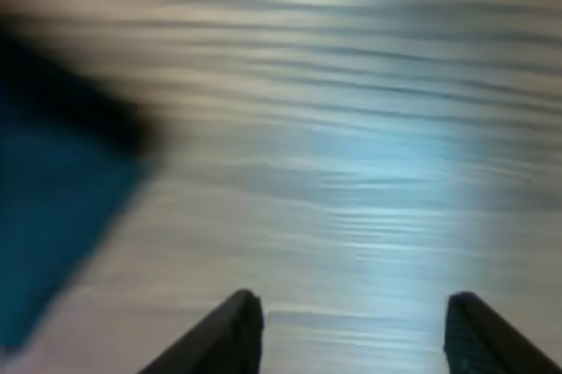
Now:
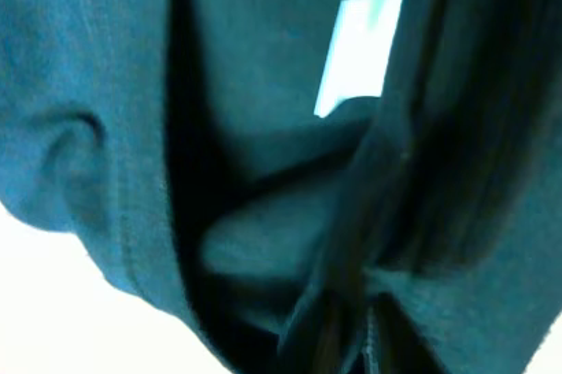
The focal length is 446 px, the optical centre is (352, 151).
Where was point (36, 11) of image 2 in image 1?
out of view
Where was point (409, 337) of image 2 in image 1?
on the gripper
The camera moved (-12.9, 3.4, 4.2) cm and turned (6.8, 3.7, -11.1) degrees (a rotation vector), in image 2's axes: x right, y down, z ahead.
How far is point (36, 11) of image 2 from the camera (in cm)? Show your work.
Match in image 1: out of view, so can't triangulate
Depth by eye ≈ 15.9 cm
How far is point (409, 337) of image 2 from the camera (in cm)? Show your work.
Match in image 1: it moves with the camera, so can't triangulate
Depth by eye ≈ 7.0 cm
